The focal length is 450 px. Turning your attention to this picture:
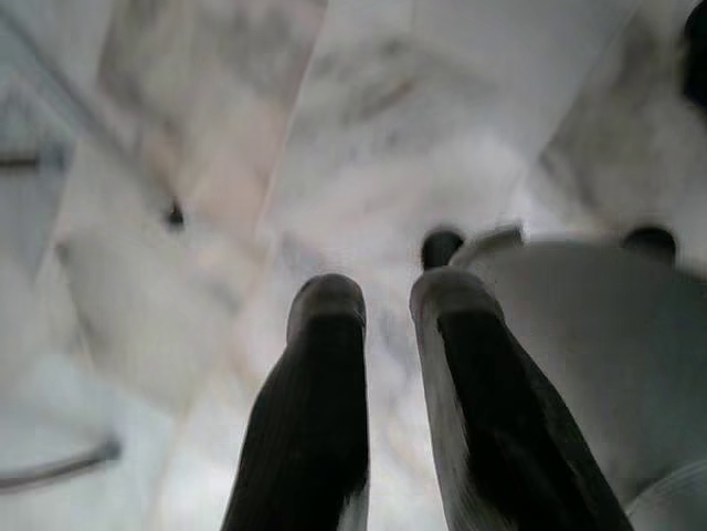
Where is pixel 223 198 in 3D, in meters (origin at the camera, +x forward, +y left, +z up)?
(0.640, 0.191, 0.096)

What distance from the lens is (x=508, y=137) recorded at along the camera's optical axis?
58.0 cm

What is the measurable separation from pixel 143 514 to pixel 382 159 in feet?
2.194

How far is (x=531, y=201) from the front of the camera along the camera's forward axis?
584 millimetres

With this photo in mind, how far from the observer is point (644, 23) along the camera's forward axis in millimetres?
545

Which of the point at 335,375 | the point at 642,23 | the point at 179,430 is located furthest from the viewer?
the point at 179,430

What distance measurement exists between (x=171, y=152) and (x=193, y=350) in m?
0.291

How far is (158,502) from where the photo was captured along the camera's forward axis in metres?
0.707

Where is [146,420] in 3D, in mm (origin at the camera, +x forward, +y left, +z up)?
(695, 329, -240)

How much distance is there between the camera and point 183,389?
2.225ft

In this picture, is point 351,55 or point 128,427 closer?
point 351,55

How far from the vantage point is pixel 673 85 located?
54.8 centimetres

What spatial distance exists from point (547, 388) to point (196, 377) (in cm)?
68.3

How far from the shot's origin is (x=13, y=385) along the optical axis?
743 mm

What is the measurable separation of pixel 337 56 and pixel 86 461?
705mm

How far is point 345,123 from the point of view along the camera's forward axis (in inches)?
23.92

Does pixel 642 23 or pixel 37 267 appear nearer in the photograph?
pixel 642 23

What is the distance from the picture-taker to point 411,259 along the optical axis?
2.007ft

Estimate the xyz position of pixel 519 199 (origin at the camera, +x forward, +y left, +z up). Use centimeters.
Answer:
(58.6, -21.2, 8.7)

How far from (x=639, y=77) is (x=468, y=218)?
0.267 metres

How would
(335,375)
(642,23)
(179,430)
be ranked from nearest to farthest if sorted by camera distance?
(335,375) < (642,23) < (179,430)

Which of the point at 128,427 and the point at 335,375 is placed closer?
the point at 335,375

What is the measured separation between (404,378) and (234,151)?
40.0 centimetres
